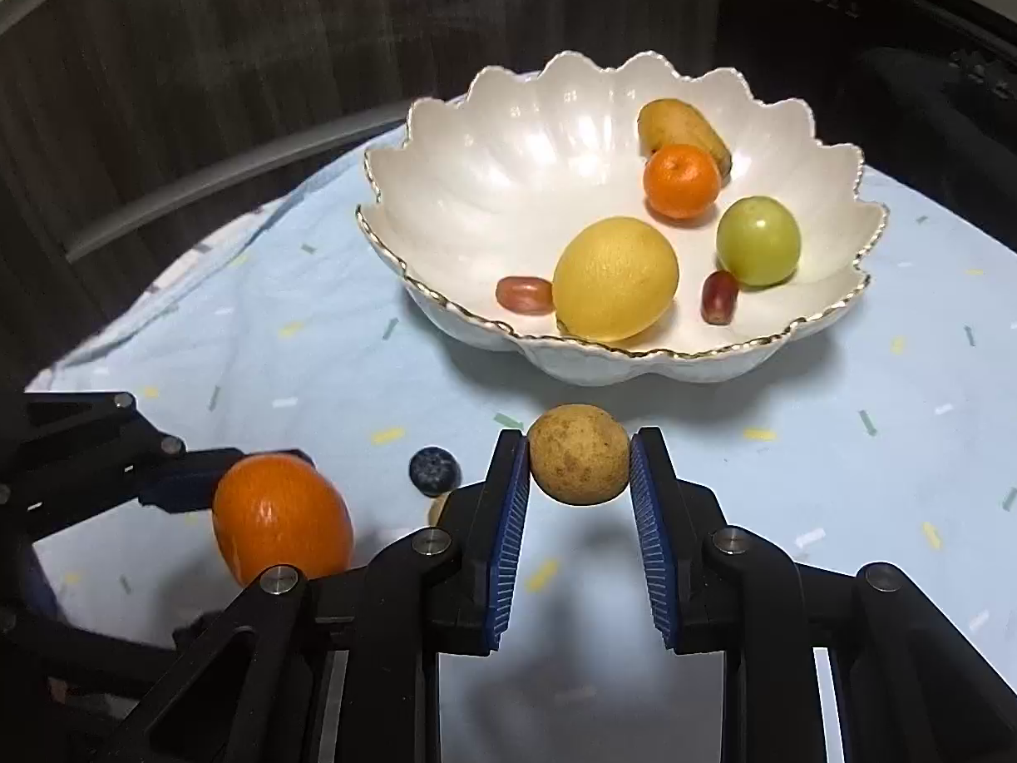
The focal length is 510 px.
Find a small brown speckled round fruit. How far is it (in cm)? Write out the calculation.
Pixel: (580, 454)
Edge pixels: (579, 403), (579, 506)
Span in the image = 506 - 403 = 103 px
True span ≈ 2.5 cm
Depth = focal length · true span / span in the image = 510 · 2.5 / 103 = 12.4 cm
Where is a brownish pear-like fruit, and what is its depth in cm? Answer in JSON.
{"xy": [675, 121], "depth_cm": 32.2}
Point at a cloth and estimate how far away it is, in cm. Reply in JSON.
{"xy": [904, 444], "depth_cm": 20.7}
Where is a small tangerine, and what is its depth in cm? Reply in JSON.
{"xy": [681, 182], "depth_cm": 28.8}
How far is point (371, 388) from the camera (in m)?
0.24
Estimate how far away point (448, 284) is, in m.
0.26
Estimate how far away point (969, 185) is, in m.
0.38
